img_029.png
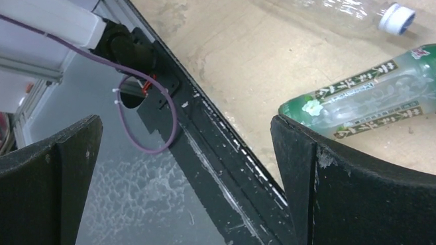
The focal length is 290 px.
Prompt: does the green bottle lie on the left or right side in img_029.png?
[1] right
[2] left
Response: 1

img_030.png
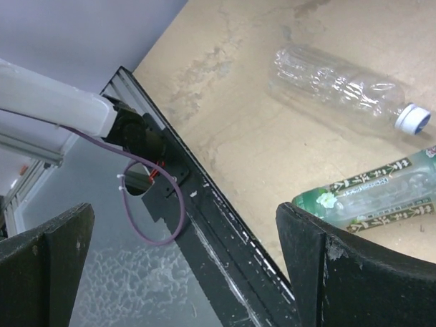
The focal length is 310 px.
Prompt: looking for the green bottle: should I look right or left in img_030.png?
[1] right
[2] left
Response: 1

